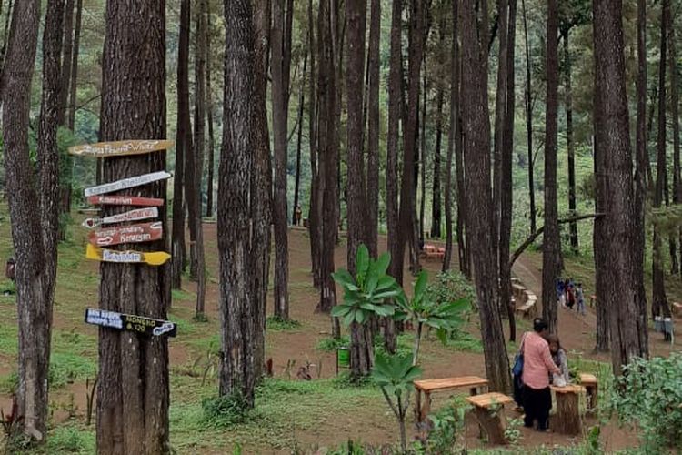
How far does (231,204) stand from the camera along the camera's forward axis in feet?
26.3

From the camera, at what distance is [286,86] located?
738 inches

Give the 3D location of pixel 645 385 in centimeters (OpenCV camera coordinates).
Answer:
(215, 112, 457)

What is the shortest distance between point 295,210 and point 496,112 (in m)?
19.2

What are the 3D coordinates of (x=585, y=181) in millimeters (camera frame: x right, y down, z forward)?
(10008, -1882, 26484)

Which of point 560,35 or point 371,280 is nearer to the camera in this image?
point 371,280

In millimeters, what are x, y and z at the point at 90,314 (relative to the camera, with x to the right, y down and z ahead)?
(-1473, 511, 3799)

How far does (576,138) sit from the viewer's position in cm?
2606

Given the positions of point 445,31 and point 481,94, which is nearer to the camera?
point 481,94

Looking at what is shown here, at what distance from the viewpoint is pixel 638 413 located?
4516 mm

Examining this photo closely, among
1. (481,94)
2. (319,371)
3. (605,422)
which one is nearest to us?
(605,422)

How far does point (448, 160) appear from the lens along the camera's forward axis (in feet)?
76.3

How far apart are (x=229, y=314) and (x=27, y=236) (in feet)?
7.87

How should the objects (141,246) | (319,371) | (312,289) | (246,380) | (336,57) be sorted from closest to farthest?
(141,246)
(246,380)
(319,371)
(336,57)
(312,289)

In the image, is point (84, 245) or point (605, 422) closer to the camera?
point (605, 422)

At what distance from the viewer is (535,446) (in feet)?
22.0

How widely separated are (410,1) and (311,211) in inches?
278

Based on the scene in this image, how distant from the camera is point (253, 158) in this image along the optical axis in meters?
8.01

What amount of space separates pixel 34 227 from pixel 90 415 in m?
2.61

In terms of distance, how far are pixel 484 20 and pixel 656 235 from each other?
7292mm

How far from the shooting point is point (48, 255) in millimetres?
6973

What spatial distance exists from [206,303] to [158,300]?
51.0 feet

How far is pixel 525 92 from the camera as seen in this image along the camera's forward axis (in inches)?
1180
